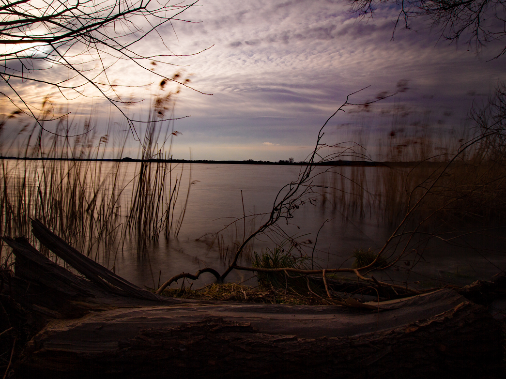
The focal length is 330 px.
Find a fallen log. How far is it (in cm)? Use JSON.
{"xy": [249, 334], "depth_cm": 155.3}
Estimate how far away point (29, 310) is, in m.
1.767
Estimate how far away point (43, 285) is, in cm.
180.1
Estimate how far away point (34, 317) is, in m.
1.755
